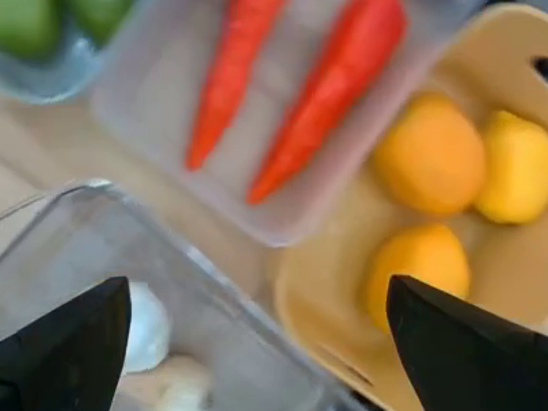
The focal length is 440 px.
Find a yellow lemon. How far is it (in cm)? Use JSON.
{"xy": [516, 194], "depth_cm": 26.4}
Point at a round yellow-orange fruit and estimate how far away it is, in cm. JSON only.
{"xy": [427, 153], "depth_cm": 24.6}
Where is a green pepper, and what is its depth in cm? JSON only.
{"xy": [94, 4], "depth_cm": 21.3}
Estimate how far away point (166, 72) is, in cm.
26.4
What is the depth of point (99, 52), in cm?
25.4
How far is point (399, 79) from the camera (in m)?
0.241
